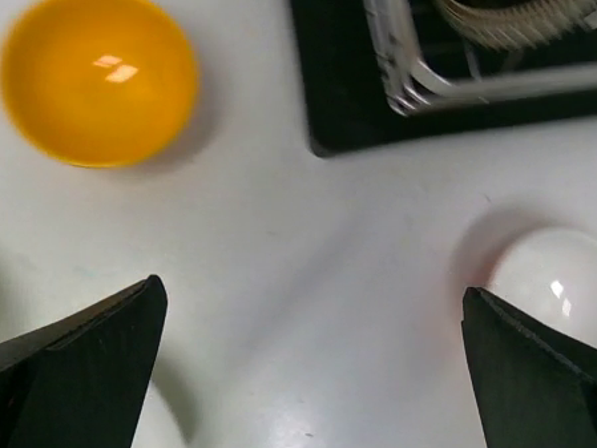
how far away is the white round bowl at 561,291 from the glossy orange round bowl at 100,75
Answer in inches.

About 14.6 inches.

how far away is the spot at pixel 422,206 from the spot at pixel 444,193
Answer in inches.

About 0.9 inches.

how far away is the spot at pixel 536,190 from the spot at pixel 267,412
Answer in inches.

About 10.6 inches.

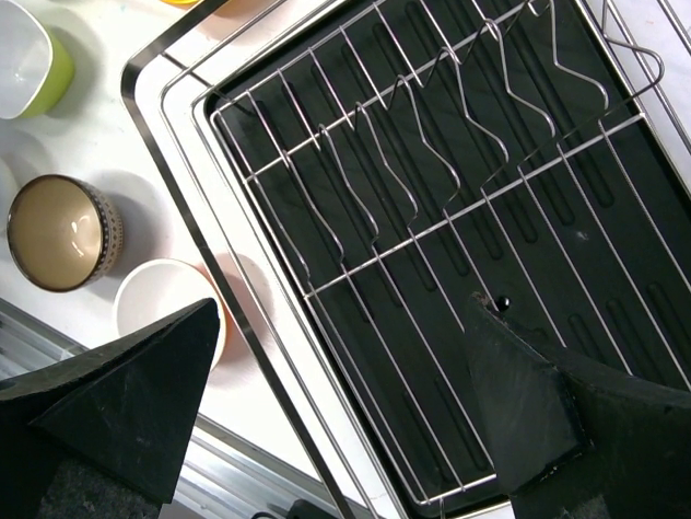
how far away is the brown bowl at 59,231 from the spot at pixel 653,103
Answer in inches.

About 21.5 inches.

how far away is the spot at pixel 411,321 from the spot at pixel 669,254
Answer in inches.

About 7.4 inches.

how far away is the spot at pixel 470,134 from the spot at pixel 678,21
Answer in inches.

About 6.9 inches.

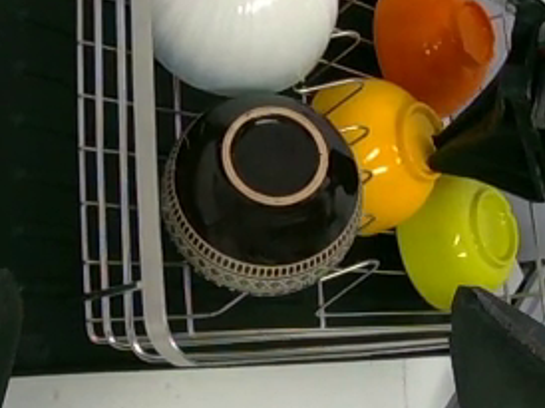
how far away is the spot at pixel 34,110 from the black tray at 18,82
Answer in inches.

About 0.6 inches.

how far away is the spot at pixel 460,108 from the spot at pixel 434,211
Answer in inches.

About 4.2 inches.

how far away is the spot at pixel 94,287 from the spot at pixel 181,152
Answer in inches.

About 3.3 inches.

